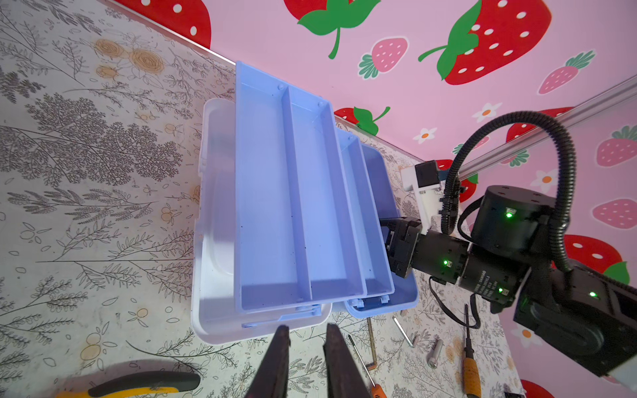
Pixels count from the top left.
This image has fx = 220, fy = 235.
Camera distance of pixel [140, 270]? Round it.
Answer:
About 9 inches.
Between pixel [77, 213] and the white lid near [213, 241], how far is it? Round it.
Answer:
About 5 inches.
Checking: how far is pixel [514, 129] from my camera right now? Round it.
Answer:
About 26 inches.
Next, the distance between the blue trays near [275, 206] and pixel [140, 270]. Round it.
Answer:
About 6 inches.
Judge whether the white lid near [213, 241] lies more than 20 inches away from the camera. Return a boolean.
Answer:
False
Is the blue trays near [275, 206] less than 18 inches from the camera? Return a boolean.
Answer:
True
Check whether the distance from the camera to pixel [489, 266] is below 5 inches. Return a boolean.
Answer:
False
